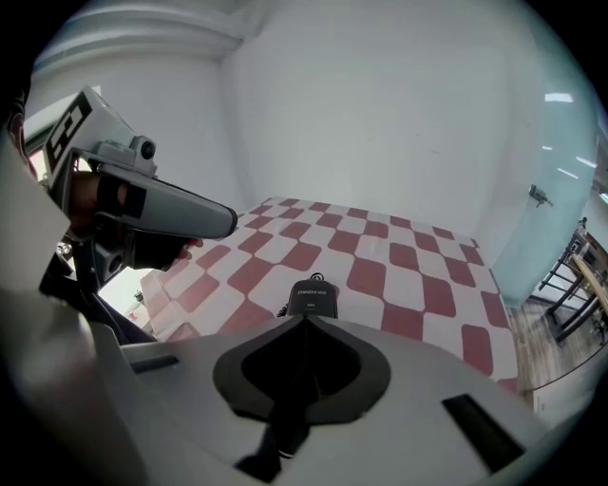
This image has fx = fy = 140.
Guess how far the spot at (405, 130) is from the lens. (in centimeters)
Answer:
roughly 60.0 cm
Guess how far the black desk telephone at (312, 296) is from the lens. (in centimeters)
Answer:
roughly 15.8 cm
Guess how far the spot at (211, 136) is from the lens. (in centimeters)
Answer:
roughly 98.3 cm
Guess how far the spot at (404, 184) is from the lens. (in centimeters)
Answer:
roughly 77.6 cm
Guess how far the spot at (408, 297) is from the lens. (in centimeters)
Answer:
roughly 20.1 cm
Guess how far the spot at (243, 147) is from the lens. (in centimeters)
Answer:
roughly 113.0 cm
